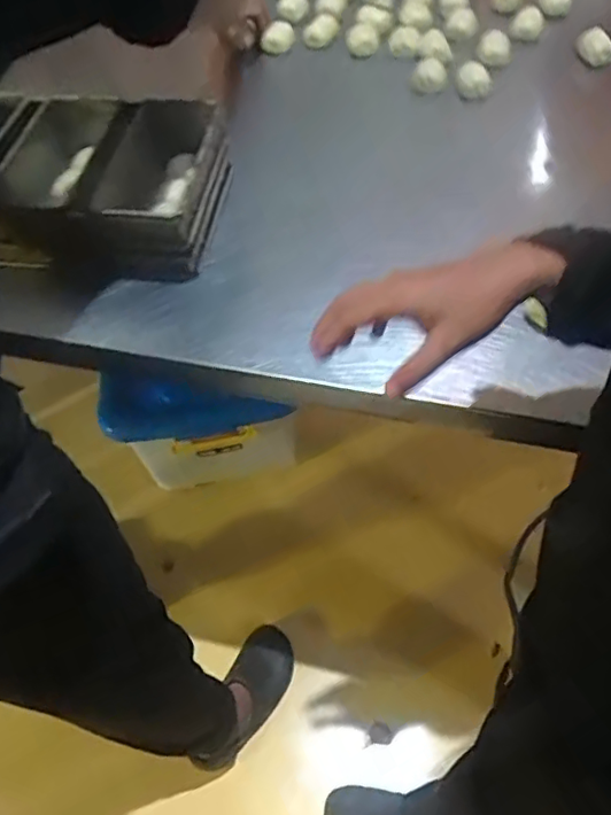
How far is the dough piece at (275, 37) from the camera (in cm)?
96.7
